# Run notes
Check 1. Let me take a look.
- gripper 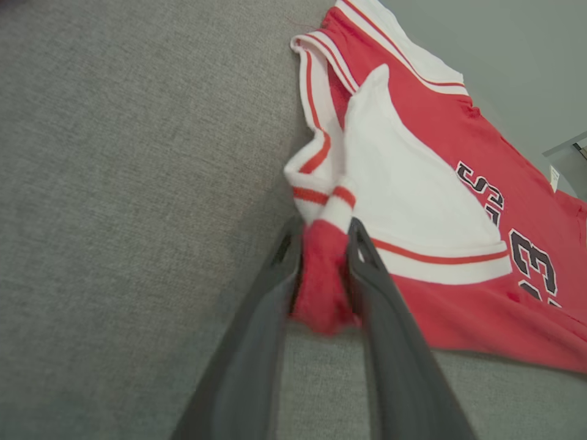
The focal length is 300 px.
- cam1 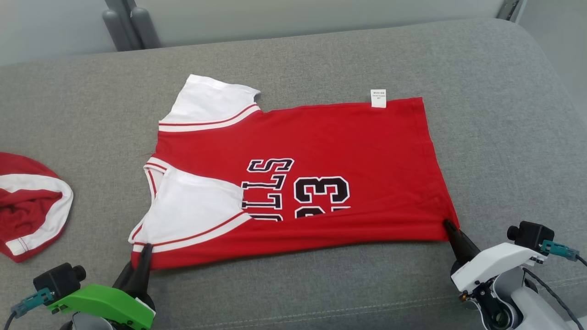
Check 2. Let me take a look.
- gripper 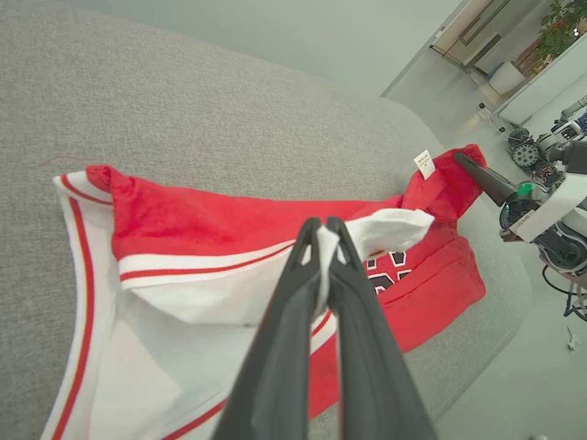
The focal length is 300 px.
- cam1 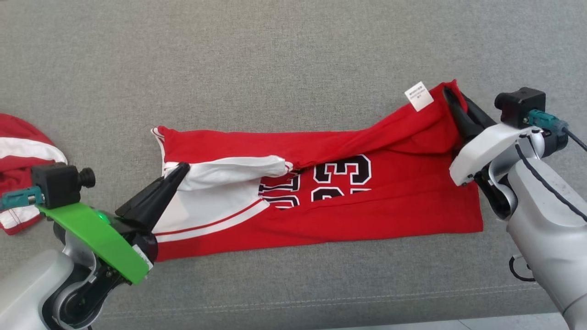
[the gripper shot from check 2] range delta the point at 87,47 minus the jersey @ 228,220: 1.3 inches
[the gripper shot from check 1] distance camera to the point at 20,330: 3.5 inches
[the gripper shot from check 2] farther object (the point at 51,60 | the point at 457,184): the point at 457,184
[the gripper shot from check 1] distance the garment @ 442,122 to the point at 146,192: 9.5 inches
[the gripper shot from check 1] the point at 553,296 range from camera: 10.0 inches
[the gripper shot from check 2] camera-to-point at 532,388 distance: 35.1 inches
